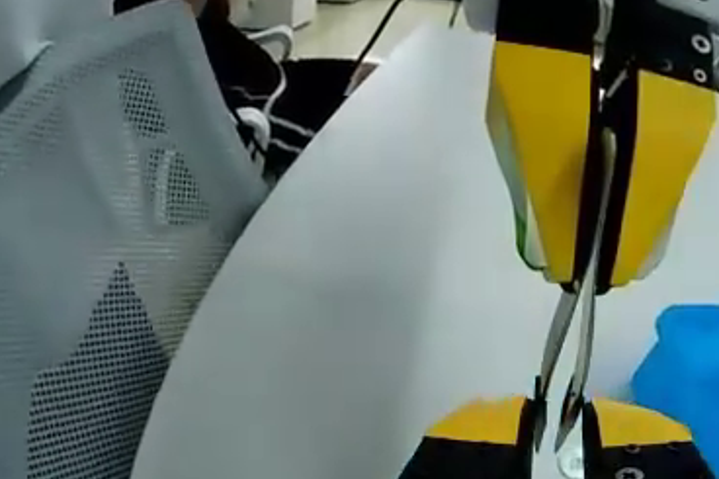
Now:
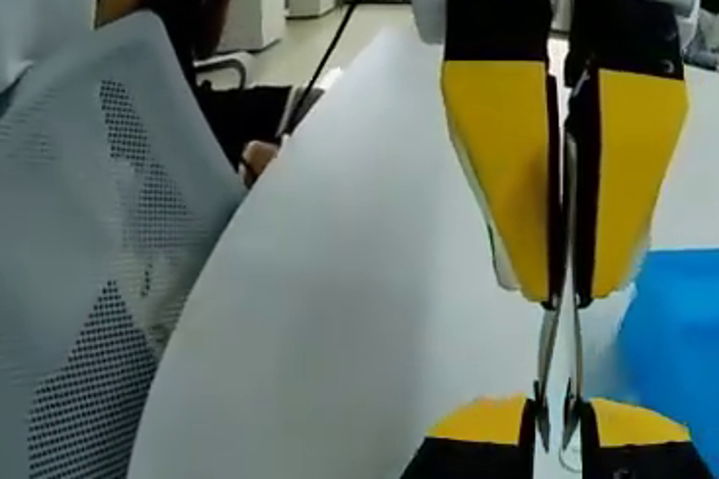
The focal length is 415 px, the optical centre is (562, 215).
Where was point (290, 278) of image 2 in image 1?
[306, 289]
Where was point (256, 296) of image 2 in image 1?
[271, 304]
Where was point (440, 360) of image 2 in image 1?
[454, 390]
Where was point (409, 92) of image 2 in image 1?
[438, 100]
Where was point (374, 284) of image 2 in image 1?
[392, 305]
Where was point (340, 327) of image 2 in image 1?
[355, 347]
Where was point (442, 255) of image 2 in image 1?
[463, 280]
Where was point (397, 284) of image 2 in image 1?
[415, 307]
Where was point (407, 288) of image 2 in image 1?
[425, 312]
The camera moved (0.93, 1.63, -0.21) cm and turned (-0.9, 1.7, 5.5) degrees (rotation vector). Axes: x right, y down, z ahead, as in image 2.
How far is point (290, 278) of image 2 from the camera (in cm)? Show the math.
In image 1: (306, 289)
Lens distortion: too large to triangulate
Depth ≈ 19.3 cm
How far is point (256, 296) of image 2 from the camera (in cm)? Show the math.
In image 1: (271, 304)
Lens distortion: too large to triangulate
Depth ≈ 17.6 cm
